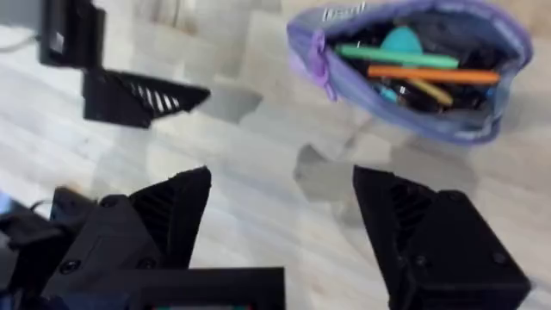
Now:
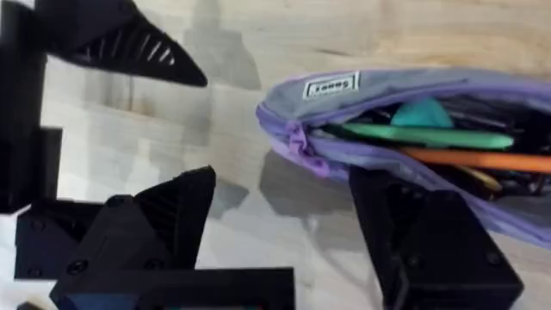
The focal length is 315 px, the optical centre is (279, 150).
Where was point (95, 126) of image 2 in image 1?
[142, 38]
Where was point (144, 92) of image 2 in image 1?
[187, 12]
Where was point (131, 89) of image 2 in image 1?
[176, 8]
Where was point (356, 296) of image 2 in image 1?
[339, 184]
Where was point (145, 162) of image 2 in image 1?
[182, 71]
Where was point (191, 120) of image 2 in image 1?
[226, 38]
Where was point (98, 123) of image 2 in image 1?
[145, 36]
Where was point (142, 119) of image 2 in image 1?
[184, 35]
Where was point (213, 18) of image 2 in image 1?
out of view
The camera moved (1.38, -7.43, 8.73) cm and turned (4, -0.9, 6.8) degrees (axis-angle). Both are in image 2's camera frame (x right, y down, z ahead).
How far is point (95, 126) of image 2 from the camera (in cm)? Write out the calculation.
In image 1: (142, 38)
Lens distortion: small
Corrected for the turn = (142, 38) rotated by (-4, 0.9, -6.8) degrees = (140, 79)
Disparity in y = 79 − 126 = -47 px
Pixels from centre = 79 − 150 = -71 px
Depth = (focal length × move down − pixels from centre × move ahead) ÷ disparity = (315 × (-7.43) − (-71) × 8.73) ÷ (-47) = (-2340.45 − (-619.83)) ÷ (-47) = -1720.62 ÷ (-47) = 36.6 cm
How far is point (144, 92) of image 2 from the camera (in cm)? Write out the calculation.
In image 1: (187, 12)
Lens distortion: small
Corrected for the turn = (187, 12) rotated by (-4, 0.9, -6.8) degrees = (181, 49)
Disparity in y = 49 − 92 = -43 px
Pixels from centre = 49 − 150 = -101 px
Depth = (focal length × move down − pixels from centre × move ahead) ÷ disparity = (315 × (-7.43) − (-101) × 8.73) ÷ (-43) = (-2340.45 − (-881.73)) ÷ (-43) = -1458.72 ÷ (-43) = 33.9 cm
